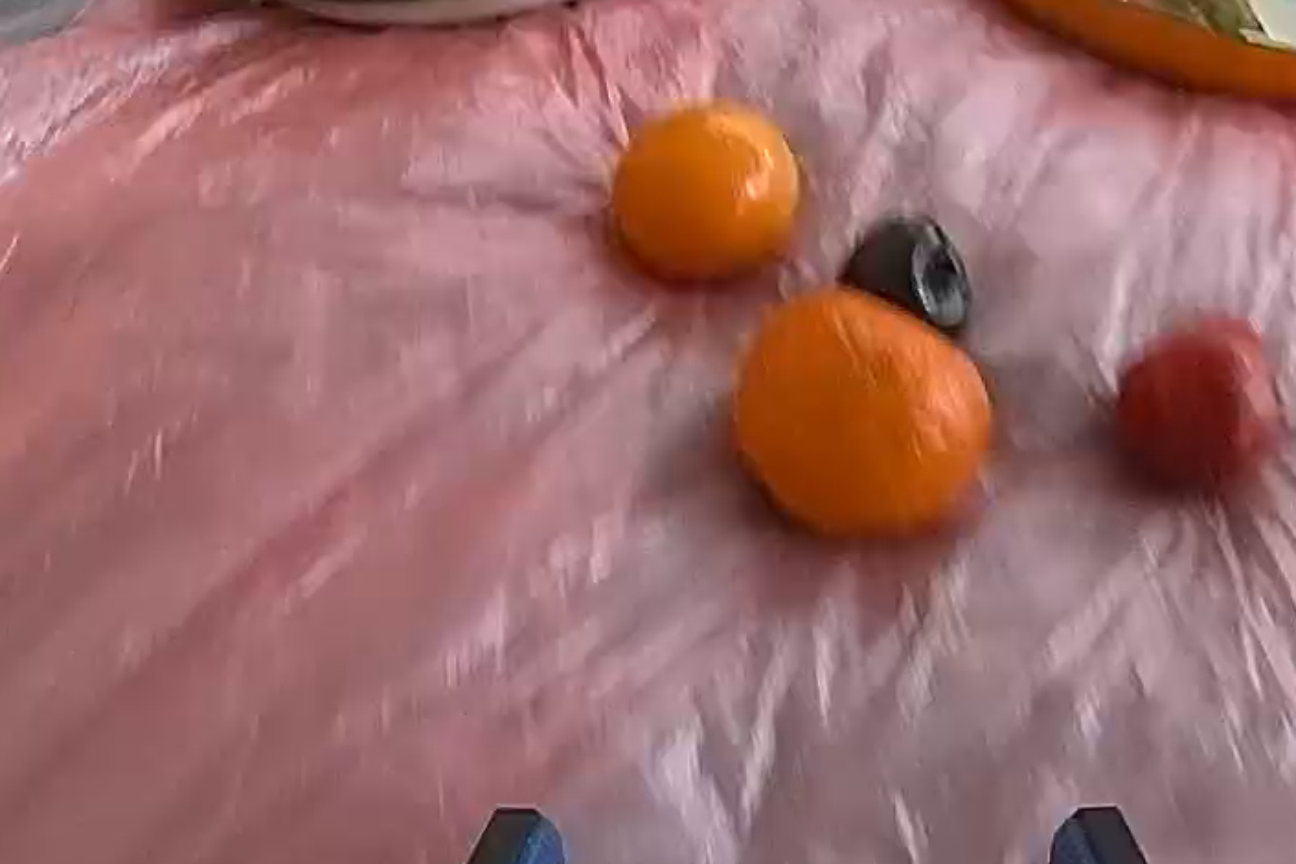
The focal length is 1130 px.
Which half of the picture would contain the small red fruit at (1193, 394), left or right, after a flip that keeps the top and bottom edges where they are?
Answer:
left
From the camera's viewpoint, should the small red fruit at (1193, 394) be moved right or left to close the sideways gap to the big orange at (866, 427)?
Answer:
left
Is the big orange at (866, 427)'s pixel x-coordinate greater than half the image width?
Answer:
yes
